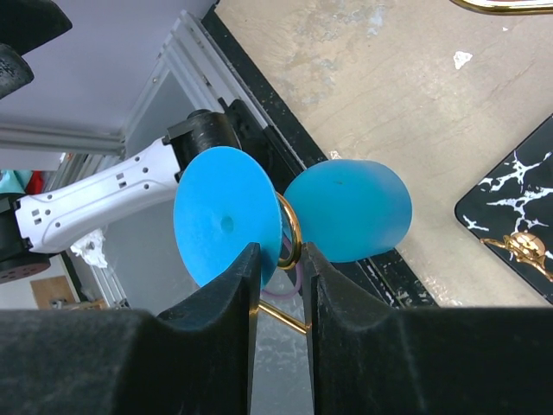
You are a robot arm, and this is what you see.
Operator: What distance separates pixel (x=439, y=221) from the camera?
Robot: Somewhere near 37.1 cm.
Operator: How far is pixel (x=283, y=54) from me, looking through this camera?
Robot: Looks like 46.7 cm.
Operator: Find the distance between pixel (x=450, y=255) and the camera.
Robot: About 36.8 cm.
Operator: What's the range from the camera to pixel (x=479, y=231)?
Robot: Pixel (x=479, y=231) sits about 33.3 cm away.
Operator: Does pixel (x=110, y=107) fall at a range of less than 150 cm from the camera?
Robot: Yes.
